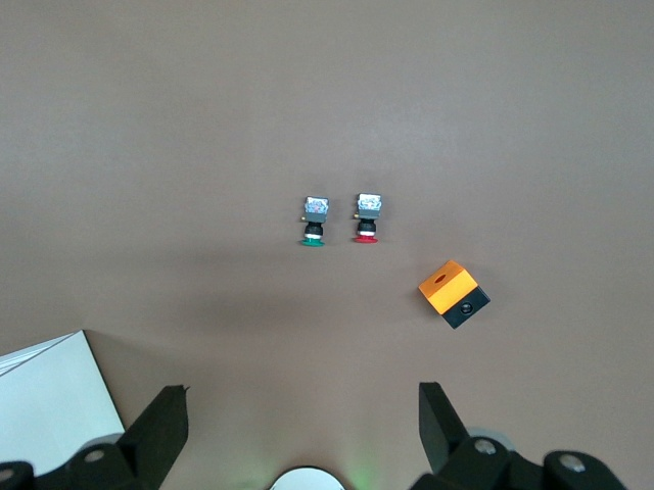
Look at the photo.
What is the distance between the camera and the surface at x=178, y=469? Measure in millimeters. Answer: 736 mm
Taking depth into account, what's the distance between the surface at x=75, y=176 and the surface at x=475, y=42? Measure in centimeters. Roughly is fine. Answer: 68 cm
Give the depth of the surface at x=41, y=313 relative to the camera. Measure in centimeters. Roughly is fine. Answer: 69 cm
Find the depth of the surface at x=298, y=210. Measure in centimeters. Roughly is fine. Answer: 65 cm
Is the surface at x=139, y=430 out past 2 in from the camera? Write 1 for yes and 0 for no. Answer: 1
